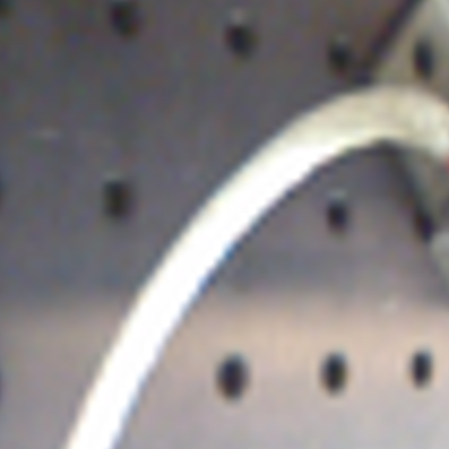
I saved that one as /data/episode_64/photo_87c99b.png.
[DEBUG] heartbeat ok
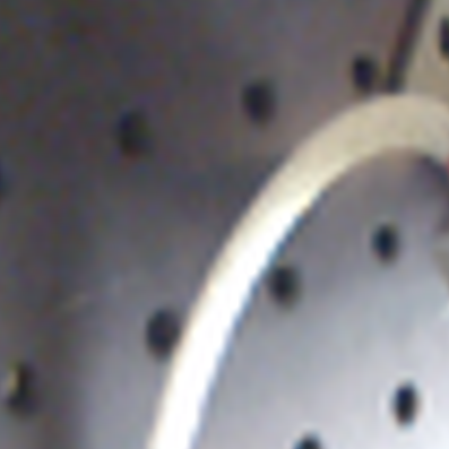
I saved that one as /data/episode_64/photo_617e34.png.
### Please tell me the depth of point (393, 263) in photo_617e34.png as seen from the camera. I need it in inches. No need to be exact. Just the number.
7

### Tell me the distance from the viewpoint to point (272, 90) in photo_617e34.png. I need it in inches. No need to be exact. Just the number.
6

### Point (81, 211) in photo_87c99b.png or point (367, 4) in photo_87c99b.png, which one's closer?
point (81, 211) in photo_87c99b.png

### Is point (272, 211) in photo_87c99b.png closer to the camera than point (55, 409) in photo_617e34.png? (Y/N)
N

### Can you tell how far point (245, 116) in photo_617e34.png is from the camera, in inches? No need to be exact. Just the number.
6

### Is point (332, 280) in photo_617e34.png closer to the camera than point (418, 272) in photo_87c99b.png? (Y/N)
Y

